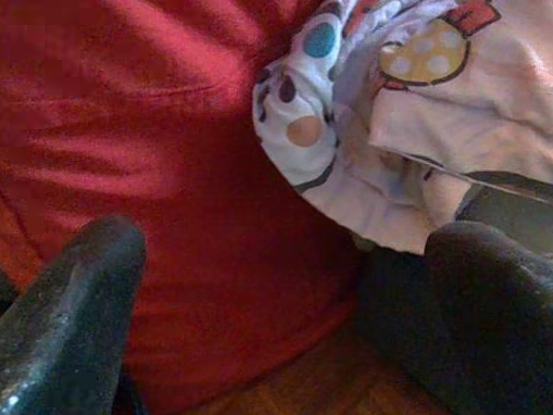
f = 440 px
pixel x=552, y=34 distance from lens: 28.3 centimetres
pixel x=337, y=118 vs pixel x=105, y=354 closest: pixel x=105, y=354
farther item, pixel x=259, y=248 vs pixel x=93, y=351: pixel x=259, y=248
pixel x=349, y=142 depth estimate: 37.5 centimetres
